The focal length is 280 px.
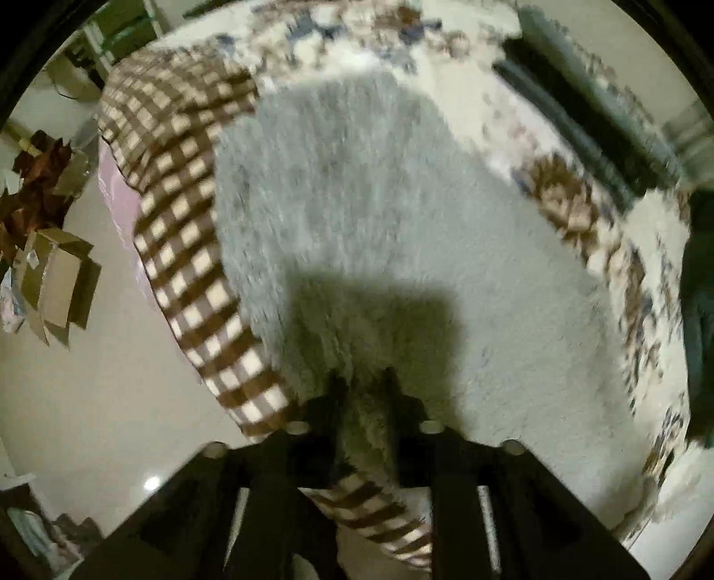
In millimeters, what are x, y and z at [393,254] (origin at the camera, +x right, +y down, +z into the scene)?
(21, -31, 173)

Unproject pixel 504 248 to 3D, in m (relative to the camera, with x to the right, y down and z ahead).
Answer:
(0.111, -0.041, 0.186)

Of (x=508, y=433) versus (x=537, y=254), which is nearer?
(x=508, y=433)

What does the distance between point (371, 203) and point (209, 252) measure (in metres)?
0.125

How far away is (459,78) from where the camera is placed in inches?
9.52

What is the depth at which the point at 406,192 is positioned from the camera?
0.561 feet

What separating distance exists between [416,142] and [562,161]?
0.255 metres

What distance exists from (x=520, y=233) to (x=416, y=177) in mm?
99

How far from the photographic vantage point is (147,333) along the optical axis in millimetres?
259

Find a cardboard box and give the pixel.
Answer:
(58, 286)

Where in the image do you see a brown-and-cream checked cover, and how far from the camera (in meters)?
[179,214], 0.183 meters

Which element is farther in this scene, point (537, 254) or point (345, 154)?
point (537, 254)

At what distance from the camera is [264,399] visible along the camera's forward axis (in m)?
0.178

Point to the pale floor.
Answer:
(89, 393)

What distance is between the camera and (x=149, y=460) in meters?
0.352

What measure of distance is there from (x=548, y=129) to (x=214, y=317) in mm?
458

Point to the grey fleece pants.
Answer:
(393, 214)

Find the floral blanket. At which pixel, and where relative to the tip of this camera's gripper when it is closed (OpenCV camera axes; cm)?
(576, 210), offset (26.5, -14.7, 11.2)

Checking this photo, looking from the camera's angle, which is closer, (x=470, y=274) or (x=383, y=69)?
(x=470, y=274)

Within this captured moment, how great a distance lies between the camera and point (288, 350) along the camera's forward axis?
16.3cm

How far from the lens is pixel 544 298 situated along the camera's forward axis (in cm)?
18.6

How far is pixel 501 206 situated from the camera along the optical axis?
7.47 inches
